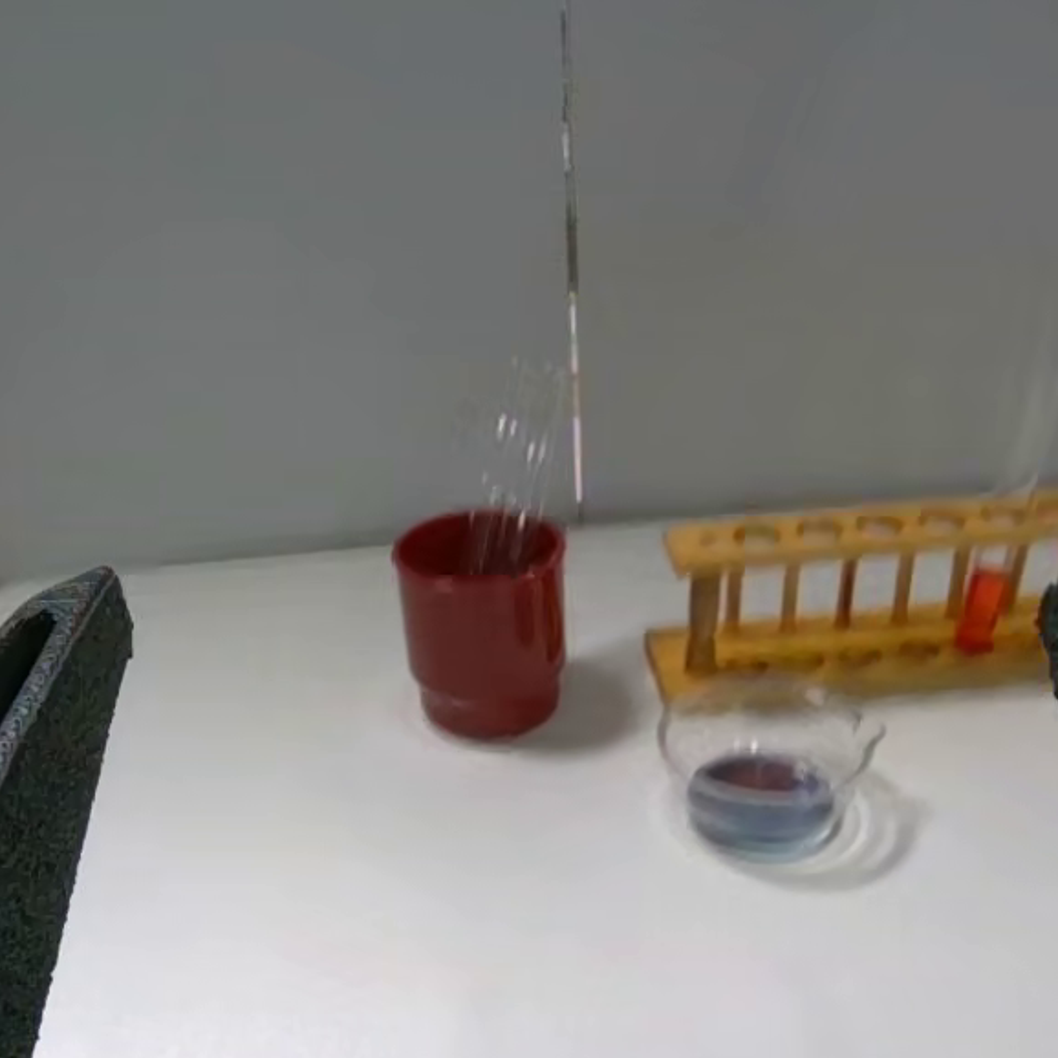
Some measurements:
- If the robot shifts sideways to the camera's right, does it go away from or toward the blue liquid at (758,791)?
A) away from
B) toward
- B) toward
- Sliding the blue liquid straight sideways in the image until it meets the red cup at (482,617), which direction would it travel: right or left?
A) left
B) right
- A) left
